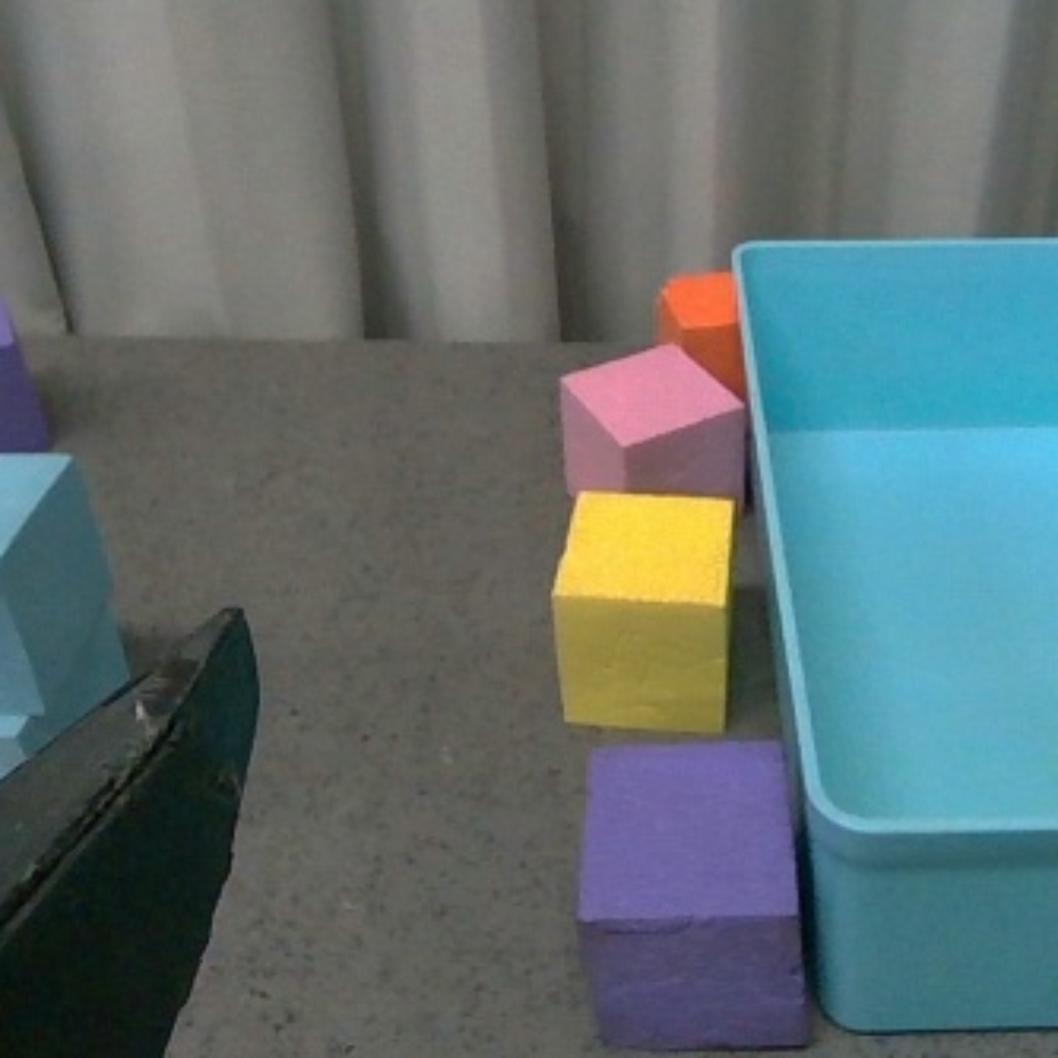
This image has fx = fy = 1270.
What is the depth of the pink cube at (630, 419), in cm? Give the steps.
Actual span ≈ 8.2 cm
Edge pixels: (560, 417), (747, 424)
Span in the image = √((747 - 560)² + (424 - 417)²) = 187 px
Depth = focal length · actual span / span in the image = 1270 · 8.2 / 187 = 55.7 cm
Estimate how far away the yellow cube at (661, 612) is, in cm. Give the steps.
Actual span ≈ 5.9 cm
Edge pixels: (555, 607), (726, 616)
Span in the image = √((726 - 555)² + (616 - 607)²) = 171 px
Depth = focal length · actual span / span in the image = 1270 · 5.9 / 171 = 43.8 cm
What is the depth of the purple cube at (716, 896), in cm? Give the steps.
Actual span ≈ 5.8 cm
Edge pixels: (580, 907), (797, 890)
Span in the image = √((797 - 580)² + (907 - 890)²) = 218 px
Depth = focal length · actual span / span in the image = 1270 · 5.8 / 218 = 33.8 cm
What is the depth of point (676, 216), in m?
0.702
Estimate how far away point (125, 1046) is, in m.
0.080
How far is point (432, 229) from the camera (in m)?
0.690
